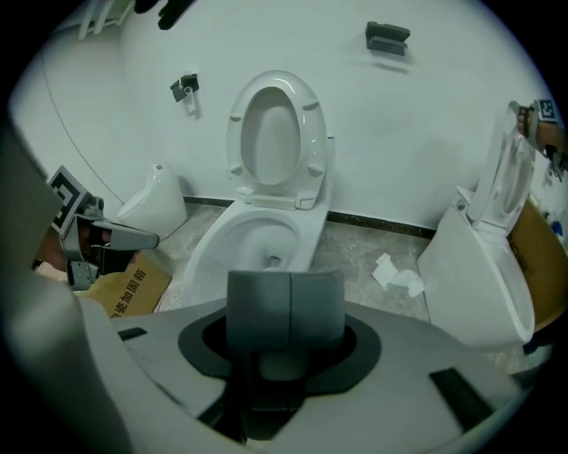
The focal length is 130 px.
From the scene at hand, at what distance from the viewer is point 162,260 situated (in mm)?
817

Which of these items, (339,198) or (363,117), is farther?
(339,198)

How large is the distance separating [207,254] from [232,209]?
0.21 metres

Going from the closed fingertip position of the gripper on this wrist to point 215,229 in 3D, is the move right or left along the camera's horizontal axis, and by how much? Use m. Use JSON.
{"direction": "left", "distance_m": 0.226}

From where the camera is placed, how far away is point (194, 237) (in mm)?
968

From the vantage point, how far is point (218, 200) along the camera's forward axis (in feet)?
3.91

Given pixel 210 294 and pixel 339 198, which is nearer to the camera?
pixel 210 294

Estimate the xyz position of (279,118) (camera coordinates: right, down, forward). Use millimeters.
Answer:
(-12, -350, 361)

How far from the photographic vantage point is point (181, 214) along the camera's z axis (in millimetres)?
1062

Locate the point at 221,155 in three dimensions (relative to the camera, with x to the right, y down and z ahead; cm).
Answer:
(-44.2, -51.3, 84.4)

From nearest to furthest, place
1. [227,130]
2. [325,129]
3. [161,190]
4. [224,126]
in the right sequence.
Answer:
1. [325,129]
2. [227,130]
3. [224,126]
4. [161,190]

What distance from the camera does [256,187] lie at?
0.47 m

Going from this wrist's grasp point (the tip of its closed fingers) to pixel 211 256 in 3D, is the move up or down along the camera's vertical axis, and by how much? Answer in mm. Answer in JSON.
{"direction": "down", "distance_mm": 42}

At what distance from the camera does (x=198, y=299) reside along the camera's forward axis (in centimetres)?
27.1

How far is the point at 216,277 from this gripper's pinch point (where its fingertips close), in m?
0.36

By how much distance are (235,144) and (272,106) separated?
174mm

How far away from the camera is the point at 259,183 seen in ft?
1.44

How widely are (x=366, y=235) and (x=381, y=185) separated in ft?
1.09

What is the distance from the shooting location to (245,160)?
427 millimetres

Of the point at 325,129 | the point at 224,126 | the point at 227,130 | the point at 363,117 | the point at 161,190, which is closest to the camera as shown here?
the point at 325,129

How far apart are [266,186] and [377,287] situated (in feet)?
2.31

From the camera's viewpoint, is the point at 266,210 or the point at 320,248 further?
the point at 320,248

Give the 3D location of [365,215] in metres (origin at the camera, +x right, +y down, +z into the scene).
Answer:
(0.541, -0.078, 0.796)

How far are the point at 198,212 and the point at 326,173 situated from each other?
1299 millimetres

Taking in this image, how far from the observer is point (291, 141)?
0.39 meters

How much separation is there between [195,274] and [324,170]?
1.515 feet

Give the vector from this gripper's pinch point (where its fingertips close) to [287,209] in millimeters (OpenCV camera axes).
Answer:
(21, -112, 350)
